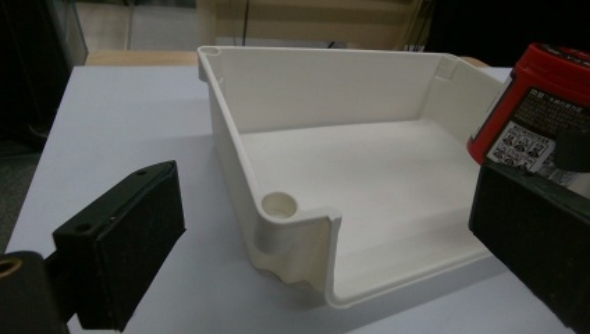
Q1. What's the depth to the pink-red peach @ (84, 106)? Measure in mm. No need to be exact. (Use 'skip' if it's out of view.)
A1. skip

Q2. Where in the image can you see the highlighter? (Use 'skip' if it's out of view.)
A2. skip

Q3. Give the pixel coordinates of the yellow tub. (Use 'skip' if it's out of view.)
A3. skip

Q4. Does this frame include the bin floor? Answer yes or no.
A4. Yes

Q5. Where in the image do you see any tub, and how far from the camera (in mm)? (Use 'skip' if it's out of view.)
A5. (540, 110), 167 millimeters

